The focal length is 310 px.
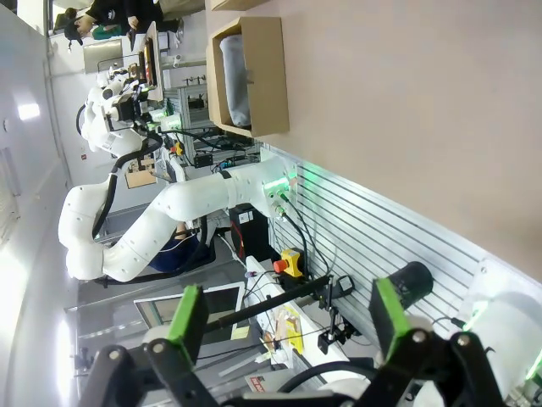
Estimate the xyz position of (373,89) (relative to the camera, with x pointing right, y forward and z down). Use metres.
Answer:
(0.142, 0.388, -0.167)

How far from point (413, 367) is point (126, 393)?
0.301 ft

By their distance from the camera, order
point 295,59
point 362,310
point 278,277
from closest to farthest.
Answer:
point 295,59
point 362,310
point 278,277

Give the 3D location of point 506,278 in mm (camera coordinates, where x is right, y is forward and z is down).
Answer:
(375, 377, 111)

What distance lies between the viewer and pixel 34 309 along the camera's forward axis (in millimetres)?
2261

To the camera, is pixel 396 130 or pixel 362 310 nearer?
pixel 396 130

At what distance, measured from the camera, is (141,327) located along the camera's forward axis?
10.012ft

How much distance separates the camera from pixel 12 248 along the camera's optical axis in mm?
2152

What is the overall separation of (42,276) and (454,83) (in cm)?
382.3

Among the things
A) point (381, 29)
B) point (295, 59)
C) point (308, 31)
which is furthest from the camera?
point (295, 59)

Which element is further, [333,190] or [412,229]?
[333,190]

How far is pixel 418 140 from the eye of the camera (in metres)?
0.347

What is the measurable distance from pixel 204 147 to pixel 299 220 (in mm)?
1923

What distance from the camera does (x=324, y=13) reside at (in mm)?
419

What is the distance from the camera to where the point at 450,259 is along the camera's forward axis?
1.601 feet

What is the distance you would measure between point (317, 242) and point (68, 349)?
3072mm

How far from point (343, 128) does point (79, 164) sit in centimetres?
581.8

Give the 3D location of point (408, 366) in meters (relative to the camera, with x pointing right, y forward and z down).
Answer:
(0.042, 0.078, 0.048)

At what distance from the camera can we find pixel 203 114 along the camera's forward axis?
274.7cm

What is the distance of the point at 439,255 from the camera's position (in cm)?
51.2

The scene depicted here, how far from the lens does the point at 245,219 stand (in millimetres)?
2403

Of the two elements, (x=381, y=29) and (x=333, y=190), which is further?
(x=333, y=190)

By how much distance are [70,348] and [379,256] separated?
10.738 ft
